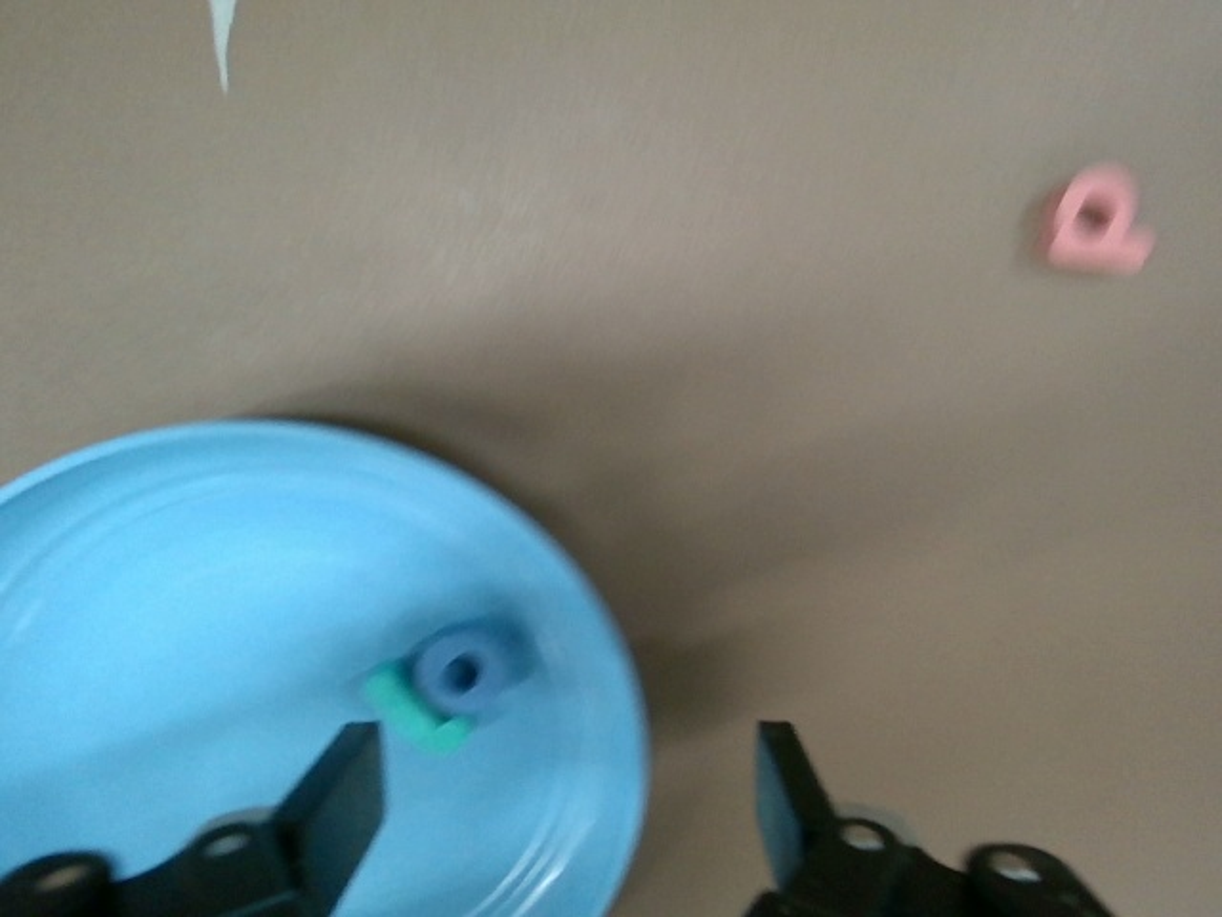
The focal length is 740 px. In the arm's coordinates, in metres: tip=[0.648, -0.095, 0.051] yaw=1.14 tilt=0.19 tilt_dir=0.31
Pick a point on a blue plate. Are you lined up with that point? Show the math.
Blue plate: at (210, 581)
Spot straight below the gripper: (559, 652)
Error right in the image ≈ -0.094 m
Error up in the image ≈ 0.024 m
Image right, in the arm's axes = (cos(yaw), sin(yaw)) = (cos(1.14), sin(1.14)) = (0.418, 0.909)
Image up, in the arm's axes = (-sin(yaw), cos(yaw)) = (-0.909, 0.418)
Move = error right · image right + error up · image up = -0.094 · (0.418, 0.909) + 0.024 · (-0.909, 0.418) = (-0.061, -0.075) m
New position = tip + move = (0.648, -0.095) + (-0.061, -0.075) = (0.587, -0.170) m
Distance to move = √((-0.061)² + (-0.075)²) = 0.097 m
Lined up (within 0.02 m)? 0.097 ≥ 0.02, so no
